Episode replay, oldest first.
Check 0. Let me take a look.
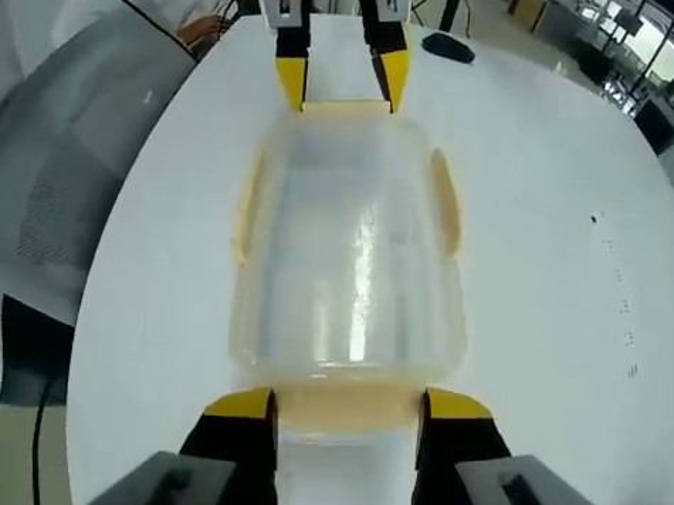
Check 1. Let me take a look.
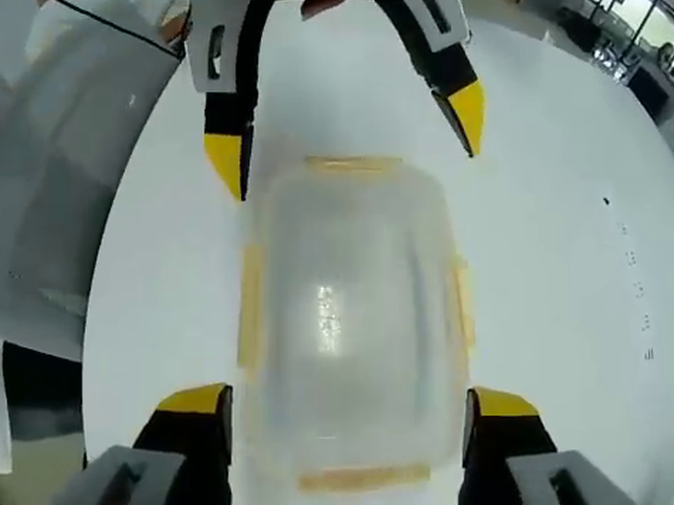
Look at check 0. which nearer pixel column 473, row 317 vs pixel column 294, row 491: pixel column 294, row 491
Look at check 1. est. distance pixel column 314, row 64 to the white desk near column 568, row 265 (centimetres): 38.0
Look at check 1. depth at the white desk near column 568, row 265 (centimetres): 23.4
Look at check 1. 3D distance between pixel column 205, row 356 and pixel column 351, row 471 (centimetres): 13.3
